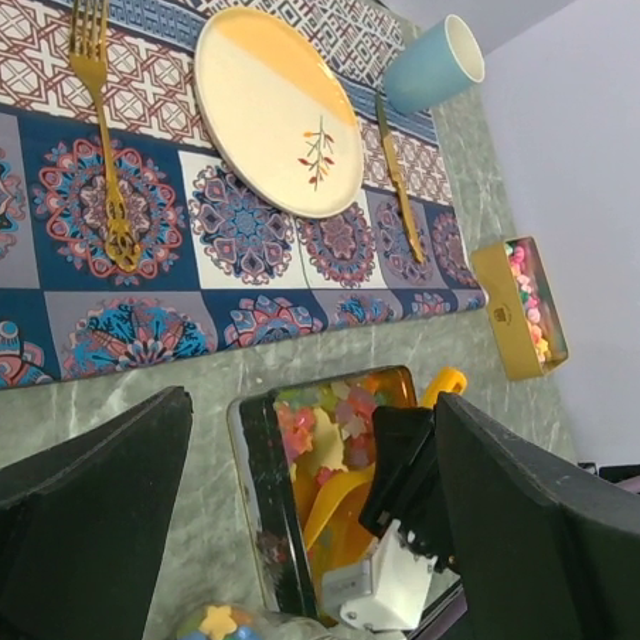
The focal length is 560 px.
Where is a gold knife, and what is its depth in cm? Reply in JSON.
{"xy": [394, 169], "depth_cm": 65.6}
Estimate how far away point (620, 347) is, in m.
0.859
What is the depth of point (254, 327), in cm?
43.9
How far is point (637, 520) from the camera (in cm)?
6.5
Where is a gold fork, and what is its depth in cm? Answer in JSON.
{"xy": [88, 14], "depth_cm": 40.2}
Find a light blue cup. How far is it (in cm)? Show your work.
Position in the image: (441, 64)
Endpoints: (386, 90), (476, 42)
Size in pixels = √((476 − 386)² + (90 − 42)²) = 102 px
Real size ≈ 11.8 cm
Distance from the camera = focal length × real size ÷ size in pixels = 560 × 11.8 ÷ 102 = 64.8 cm
